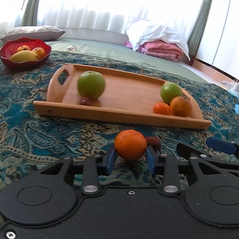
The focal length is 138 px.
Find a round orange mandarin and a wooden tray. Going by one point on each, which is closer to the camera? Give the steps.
Round orange mandarin: pixel (130, 144), depth ~ 14.0 cm
Wooden tray: pixel (114, 115), depth ~ 22.9 cm
Comparison: 14.0 < 22.9
Closer: round orange mandarin
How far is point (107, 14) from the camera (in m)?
1.312
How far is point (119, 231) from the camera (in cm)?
3.6
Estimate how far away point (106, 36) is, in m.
1.493
